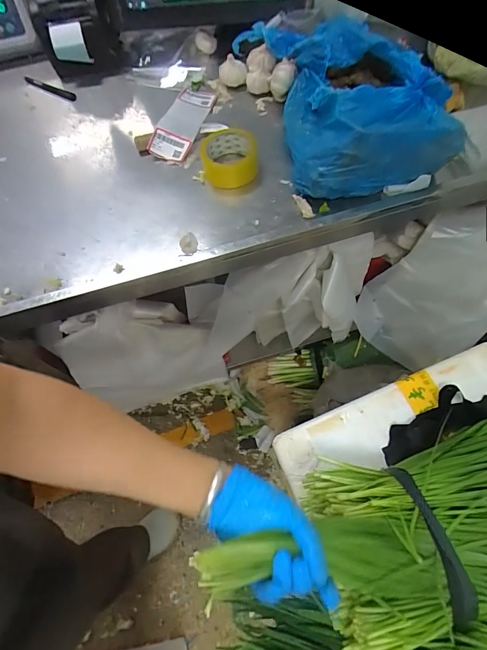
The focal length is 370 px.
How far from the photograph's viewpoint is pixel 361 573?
14.70 inches

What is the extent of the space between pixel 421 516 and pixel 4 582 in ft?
1.747

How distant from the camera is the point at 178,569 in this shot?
42.79 inches

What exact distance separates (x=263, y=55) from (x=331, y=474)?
814 mm

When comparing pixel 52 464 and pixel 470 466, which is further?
pixel 470 466

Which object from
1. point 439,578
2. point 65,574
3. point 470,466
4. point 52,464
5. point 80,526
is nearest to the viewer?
point 52,464

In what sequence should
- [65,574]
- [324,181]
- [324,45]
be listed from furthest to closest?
[324,45]
[65,574]
[324,181]

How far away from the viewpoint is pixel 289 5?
2.480ft

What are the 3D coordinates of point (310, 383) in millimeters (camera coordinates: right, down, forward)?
(212, 186, 1159)

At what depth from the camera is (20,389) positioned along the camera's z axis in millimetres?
286

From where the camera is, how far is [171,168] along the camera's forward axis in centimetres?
68.6

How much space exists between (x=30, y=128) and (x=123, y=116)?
0.640ft

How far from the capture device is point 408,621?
0.403 metres

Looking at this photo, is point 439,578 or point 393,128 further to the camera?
point 393,128

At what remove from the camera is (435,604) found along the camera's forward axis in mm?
412

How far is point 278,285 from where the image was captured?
71.7cm

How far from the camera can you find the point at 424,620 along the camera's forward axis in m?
0.405

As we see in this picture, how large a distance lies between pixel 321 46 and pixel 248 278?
0.464 metres

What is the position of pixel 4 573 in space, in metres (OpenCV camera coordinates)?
(-0.311, 0.324, 0.478)

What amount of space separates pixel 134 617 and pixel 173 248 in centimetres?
106.9

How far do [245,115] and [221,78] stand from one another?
0.093m

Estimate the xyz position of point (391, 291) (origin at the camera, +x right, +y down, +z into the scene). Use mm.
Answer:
(384, -87, 951)
